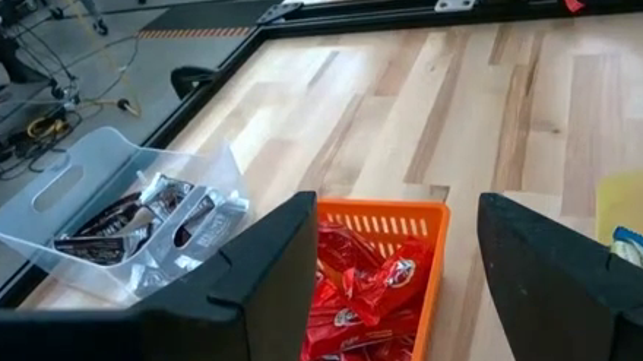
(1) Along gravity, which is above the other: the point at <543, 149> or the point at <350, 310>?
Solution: The point at <350, 310> is higher.
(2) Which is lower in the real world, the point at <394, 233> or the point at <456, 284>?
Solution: It's the point at <456, 284>.
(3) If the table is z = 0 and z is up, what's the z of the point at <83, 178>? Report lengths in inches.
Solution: It's 2 in up.
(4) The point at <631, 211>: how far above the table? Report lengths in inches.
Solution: Its height is 2 in.
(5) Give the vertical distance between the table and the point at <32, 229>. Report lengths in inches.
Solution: It's 2 in up.
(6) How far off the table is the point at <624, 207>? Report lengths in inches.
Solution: Its height is 2 in.
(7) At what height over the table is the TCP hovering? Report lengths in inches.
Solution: The tips are 8 in up.
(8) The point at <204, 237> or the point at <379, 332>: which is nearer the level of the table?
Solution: It's the point at <204, 237>.
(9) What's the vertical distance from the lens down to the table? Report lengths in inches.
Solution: The camera is at 12 in.
